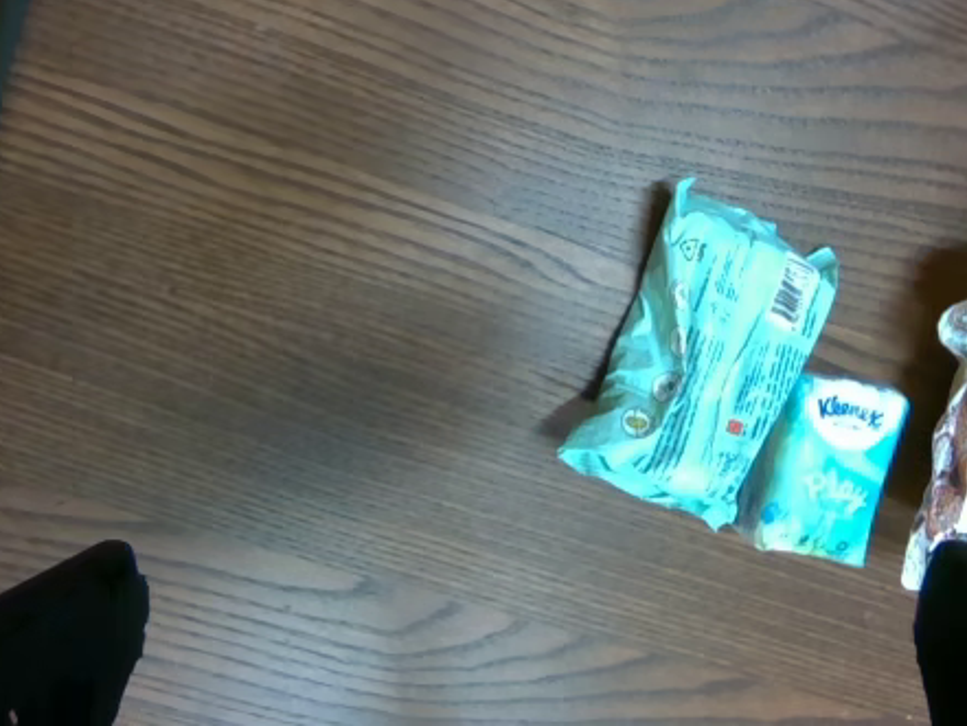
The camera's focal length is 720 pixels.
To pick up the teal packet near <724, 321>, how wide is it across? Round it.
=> 3 inches
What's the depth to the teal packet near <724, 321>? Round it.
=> 11 inches
